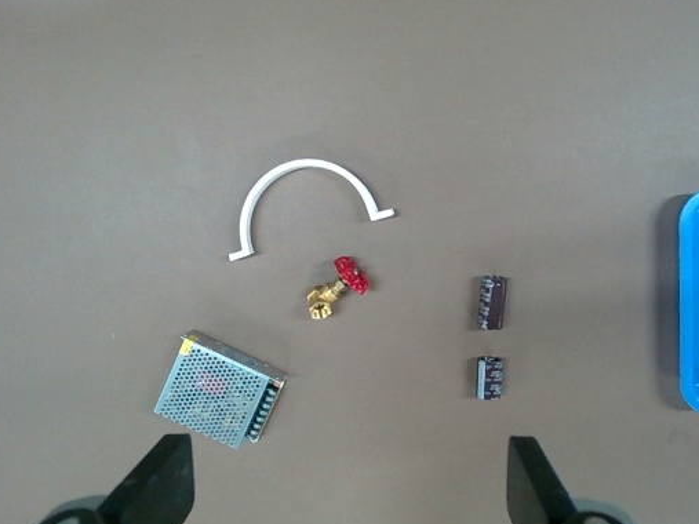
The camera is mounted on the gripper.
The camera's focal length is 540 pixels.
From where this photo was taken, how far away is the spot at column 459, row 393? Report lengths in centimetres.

65.6 centimetres

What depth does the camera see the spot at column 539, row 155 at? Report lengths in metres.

0.623 metres

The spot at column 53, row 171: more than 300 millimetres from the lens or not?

yes

